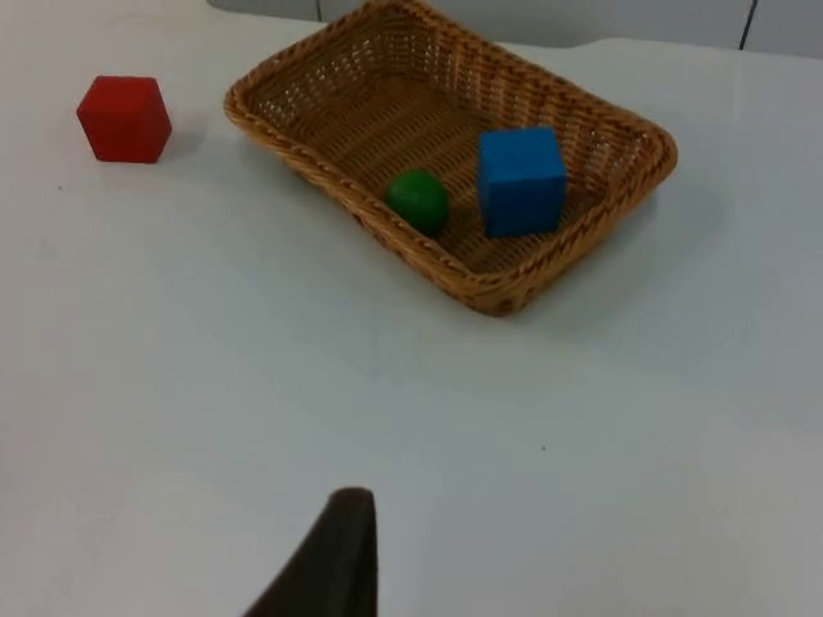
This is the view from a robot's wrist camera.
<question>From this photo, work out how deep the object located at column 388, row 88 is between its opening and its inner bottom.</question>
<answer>2.0 in.</answer>
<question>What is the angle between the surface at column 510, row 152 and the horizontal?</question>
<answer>1 deg.</answer>
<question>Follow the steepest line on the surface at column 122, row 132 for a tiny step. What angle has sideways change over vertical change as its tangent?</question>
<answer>0 deg.</answer>
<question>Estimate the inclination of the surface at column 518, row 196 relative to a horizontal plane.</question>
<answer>88 deg.</answer>
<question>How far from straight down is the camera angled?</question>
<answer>41 deg.</answer>
